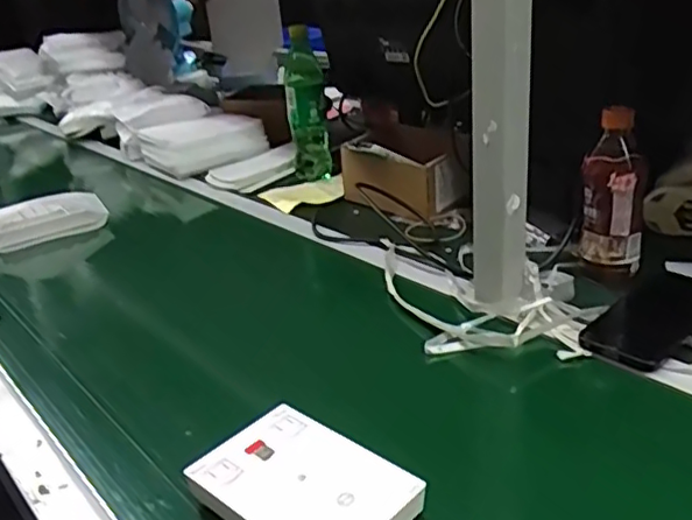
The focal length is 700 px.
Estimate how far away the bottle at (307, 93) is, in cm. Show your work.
Opposite edges: (298, 24), (313, 180)
Actual size ~ 24.6 cm
Size in the image = sqrt((313 - 298)**2 + (180 - 24)**2) = 157 px
Distance = focal length * actual size / size in the image = 700 * 24.6 / 157 = 109.7 cm
